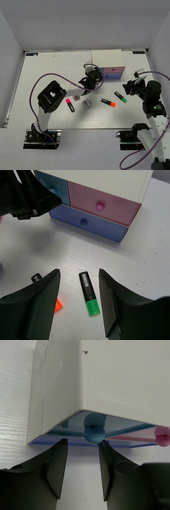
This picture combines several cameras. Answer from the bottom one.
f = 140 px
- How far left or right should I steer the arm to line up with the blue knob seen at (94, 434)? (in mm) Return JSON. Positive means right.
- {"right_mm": 11}
